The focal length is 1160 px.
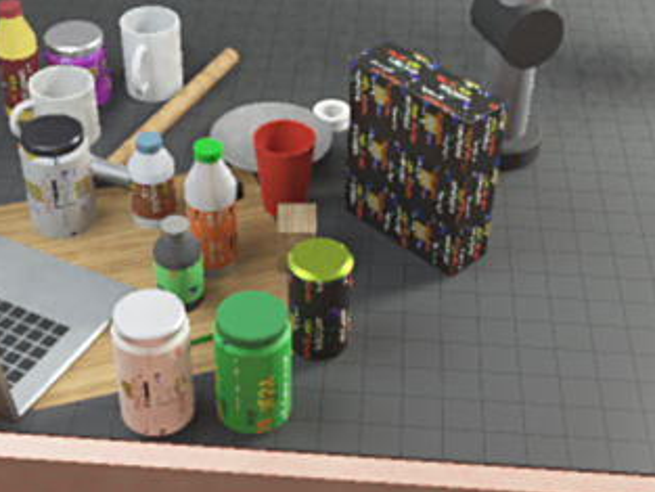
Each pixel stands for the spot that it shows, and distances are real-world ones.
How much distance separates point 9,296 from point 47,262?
0.214 feet

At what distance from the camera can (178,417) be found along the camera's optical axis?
114.0cm

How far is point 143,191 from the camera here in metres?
1.36

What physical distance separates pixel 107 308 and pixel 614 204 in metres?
0.64

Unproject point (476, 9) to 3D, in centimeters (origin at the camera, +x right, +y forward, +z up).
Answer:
(18.3, 142.4, 29.1)

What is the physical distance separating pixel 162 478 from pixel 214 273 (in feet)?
1.66

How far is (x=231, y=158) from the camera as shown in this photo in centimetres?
148.6

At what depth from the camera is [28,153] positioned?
1.31 metres

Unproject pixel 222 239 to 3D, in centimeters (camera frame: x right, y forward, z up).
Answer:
(-11.7, 129.6, 0.7)

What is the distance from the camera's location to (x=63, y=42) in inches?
60.43

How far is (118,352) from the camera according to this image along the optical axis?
1086 millimetres

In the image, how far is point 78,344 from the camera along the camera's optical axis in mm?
1227

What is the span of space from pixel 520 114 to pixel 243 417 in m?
0.58

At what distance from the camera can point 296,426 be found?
116.4cm

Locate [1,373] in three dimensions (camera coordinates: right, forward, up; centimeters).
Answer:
(-30.9, 109.9, -12.1)

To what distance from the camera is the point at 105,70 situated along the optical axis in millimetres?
1574
